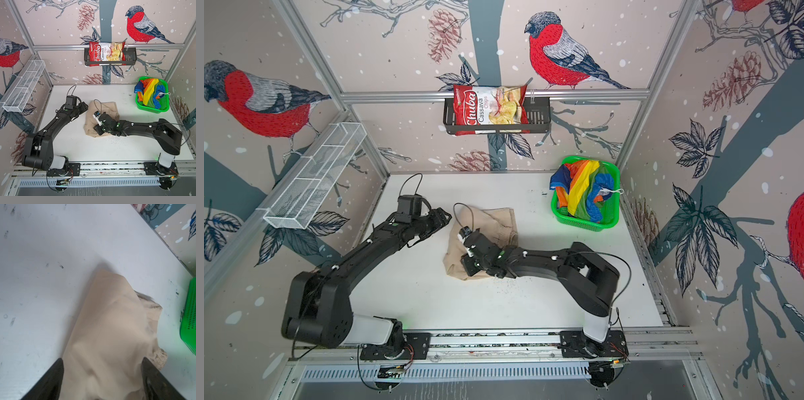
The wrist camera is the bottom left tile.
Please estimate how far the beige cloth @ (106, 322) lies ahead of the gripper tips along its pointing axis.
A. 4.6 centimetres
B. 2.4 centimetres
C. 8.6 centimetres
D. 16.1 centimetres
C.
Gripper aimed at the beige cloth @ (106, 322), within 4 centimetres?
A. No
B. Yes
B.
